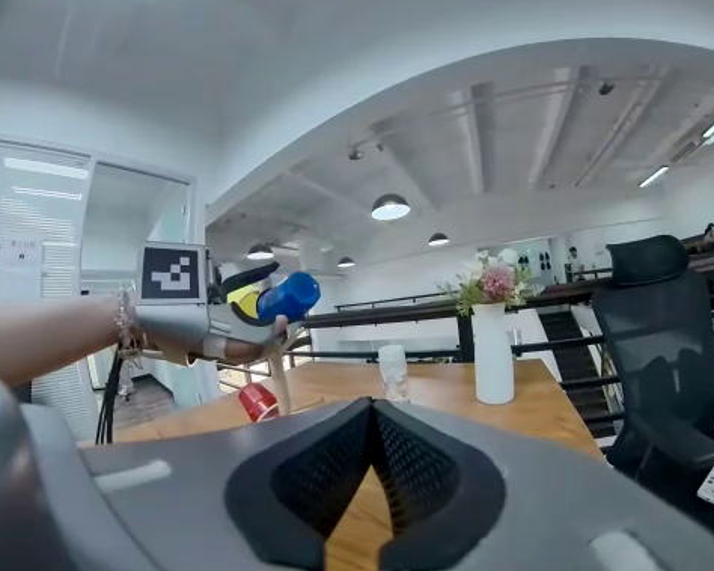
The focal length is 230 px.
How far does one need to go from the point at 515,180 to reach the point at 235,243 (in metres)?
6.886

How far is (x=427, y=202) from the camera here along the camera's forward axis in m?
5.530

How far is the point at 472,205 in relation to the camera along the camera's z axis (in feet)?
18.567

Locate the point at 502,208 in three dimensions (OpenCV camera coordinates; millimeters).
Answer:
(3937, -2122, 5283)

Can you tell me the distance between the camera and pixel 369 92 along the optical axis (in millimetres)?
1046

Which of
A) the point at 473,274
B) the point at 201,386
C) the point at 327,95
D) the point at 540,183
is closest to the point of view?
the point at 473,274

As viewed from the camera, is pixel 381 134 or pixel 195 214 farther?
pixel 381 134

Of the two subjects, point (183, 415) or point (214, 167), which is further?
point (214, 167)

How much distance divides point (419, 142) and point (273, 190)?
112.35 inches

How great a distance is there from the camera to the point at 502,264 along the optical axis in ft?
1.336

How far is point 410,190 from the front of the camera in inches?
191.93

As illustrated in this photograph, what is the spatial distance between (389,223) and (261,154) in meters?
5.676

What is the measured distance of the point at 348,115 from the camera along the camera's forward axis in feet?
3.840

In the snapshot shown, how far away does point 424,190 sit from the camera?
5.126 meters

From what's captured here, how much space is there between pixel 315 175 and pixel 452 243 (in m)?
4.224

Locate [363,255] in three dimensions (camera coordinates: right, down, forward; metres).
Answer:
(0.218, -0.995, 7.369)

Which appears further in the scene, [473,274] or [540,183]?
[540,183]

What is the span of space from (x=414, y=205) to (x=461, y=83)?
16.387ft

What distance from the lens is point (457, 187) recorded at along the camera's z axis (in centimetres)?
512.1

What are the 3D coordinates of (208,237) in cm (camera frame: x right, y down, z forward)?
(-300.4, -96.8, 412.4)

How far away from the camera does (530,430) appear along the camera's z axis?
298 millimetres

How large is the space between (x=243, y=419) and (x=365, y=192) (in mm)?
4938

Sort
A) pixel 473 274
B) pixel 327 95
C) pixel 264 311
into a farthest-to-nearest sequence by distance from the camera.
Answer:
1. pixel 327 95
2. pixel 473 274
3. pixel 264 311
